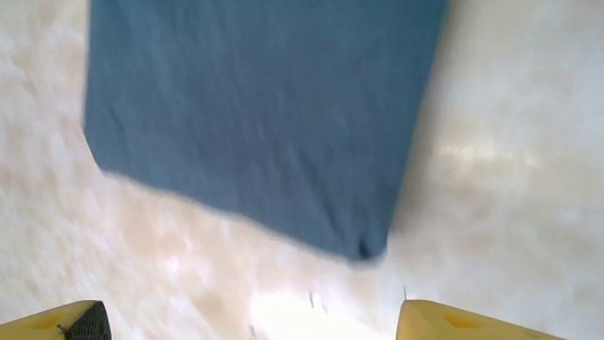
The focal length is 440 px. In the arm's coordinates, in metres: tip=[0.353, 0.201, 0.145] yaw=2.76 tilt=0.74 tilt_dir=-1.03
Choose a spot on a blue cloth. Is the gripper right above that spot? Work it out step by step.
Blue cloth: at (266, 20)
Where the gripper would land: (421, 227)
Gap right in the image ≈ -0.077 m
Gap up in the image ≈ 0.105 m
Image right, in the arm's axes = (cos(yaw), sin(yaw)) = (cos(2.76), sin(2.76)) = (-0.928, 0.372)
Image up, in the arm's axes = (-sin(yaw), cos(yaw)) = (-0.372, -0.928)
Move = gap right × image right + gap up × image up = -0.077 × (-0.928, 0.372) + 0.105 × (-0.372, -0.928) = (0.032, -0.126) m
Goal = tip + move = (0.353, 0.201) + (0.032, -0.126) = (0.385, 0.075) m
Distance to move = √(0.032² + (-0.126)²) = 0.130 m
Lined up (within 0.02 m)? 0.130 ≥ 0.02, so no
